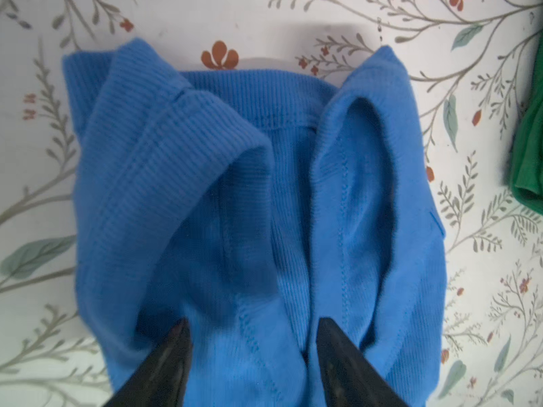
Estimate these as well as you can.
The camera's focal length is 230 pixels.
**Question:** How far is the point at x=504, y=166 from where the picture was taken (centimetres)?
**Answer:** ~17 cm

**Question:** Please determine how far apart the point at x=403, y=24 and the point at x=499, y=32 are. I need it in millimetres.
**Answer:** ~77 mm

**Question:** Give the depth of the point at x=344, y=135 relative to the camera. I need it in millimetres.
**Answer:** ~101 mm

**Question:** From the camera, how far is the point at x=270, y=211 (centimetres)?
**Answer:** ~9 cm

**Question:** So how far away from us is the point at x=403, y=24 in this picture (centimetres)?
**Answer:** ~12 cm

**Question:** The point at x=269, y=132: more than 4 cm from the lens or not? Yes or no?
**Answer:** yes

